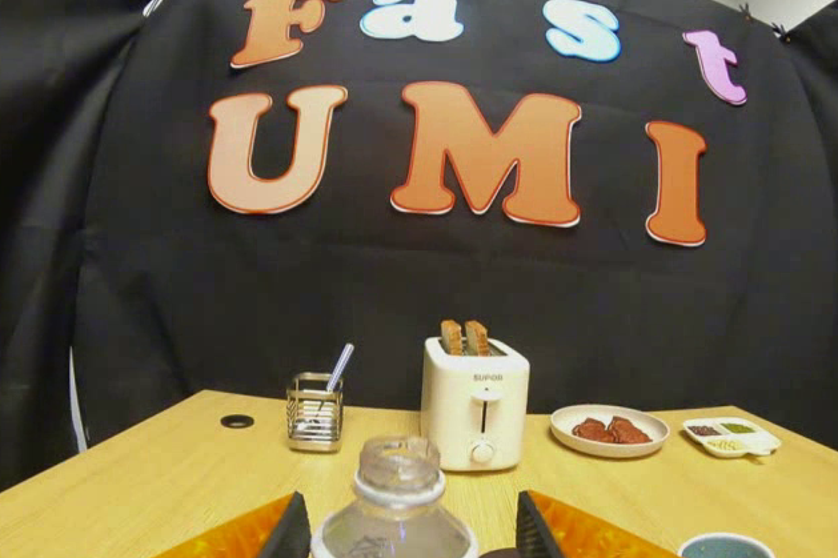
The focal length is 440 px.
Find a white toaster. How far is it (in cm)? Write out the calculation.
Pixel: (474, 385)
Opposite edges: (421, 401), (526, 407)
Size in pixels = sqrt((526 - 421)**2 + (407 - 401)**2) = 105 px
True size ~ 12.4 cm
Depth = focal length * true size / size in pixels = 440 * 12.4 / 105 = 52.0 cm
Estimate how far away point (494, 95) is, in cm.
72.5
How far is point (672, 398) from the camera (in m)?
0.780
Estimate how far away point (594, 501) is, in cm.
41.1
